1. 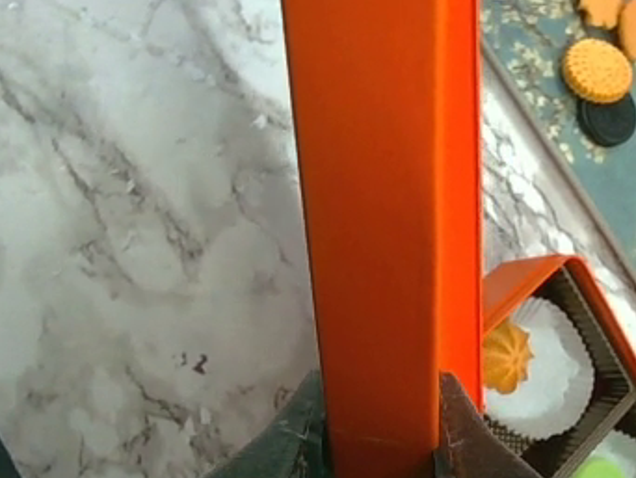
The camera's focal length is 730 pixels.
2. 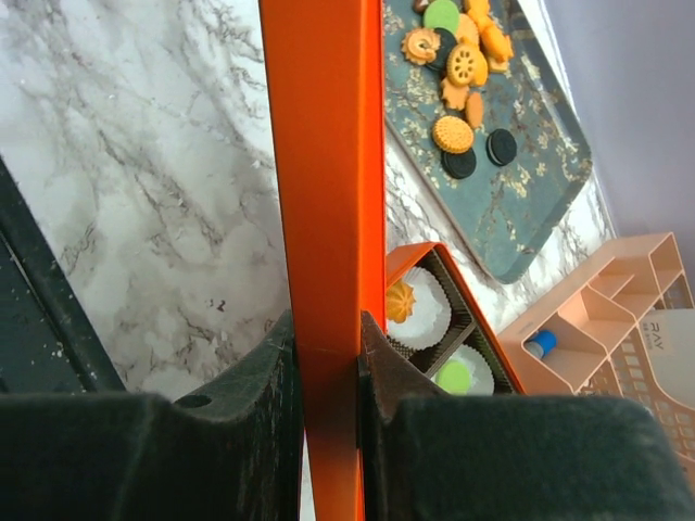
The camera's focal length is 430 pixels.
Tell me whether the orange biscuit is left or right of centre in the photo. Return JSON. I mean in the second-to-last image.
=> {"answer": "right"}
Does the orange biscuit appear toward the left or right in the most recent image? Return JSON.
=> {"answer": "right"}
